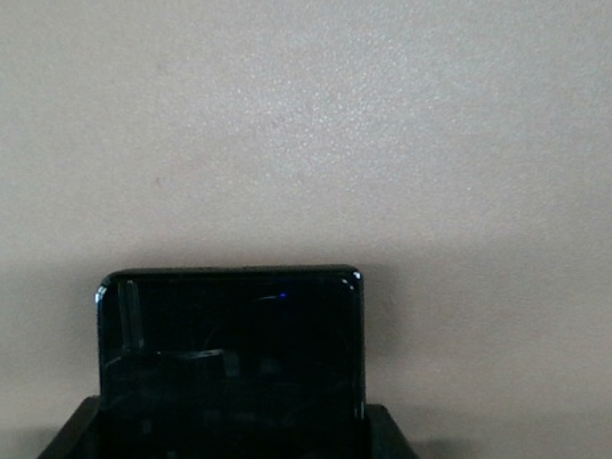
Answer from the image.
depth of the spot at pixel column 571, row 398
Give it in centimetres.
Approximately 15.1 centimetres
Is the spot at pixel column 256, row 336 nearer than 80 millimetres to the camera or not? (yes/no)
No
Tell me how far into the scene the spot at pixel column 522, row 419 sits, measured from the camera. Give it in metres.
Approximately 0.150 metres
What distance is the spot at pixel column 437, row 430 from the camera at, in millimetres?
Approximately 150 millimetres
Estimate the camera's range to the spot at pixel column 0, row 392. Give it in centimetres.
Approximately 14.4 centimetres
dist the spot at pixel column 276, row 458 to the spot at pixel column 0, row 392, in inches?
Approximately 3.3 inches
